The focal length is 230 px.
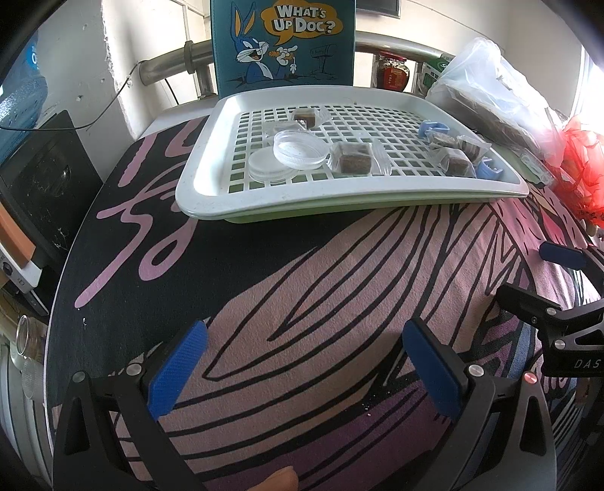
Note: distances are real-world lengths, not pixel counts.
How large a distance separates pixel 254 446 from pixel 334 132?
0.866ft

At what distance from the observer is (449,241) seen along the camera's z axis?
0.477 ft

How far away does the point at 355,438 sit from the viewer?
7.9 centimetres

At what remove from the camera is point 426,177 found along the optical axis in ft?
0.42

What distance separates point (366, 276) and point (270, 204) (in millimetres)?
67

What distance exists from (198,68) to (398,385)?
1.874 ft

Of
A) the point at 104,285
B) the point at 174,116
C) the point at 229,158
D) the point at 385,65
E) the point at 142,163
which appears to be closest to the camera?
the point at 104,285

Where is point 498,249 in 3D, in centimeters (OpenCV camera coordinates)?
(16.1, -0.3, 14.1)

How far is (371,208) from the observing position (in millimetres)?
157

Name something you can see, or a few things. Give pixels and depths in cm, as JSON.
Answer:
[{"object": "slotted tray", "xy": [211, 196], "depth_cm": 11.9}, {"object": "round containers", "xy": [299, 149], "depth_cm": 16.5}]

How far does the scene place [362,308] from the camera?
119mm

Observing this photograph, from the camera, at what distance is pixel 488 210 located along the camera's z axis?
0.554ft

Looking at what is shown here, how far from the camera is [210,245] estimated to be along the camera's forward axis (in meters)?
0.14

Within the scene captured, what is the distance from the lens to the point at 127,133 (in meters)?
0.29

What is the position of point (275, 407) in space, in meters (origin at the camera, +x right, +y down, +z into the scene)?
(-0.013, 0.071, 0.089)

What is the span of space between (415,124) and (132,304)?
36.0cm

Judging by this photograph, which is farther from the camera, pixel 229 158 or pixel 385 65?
pixel 385 65

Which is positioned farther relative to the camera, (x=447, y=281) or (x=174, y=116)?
(x=174, y=116)
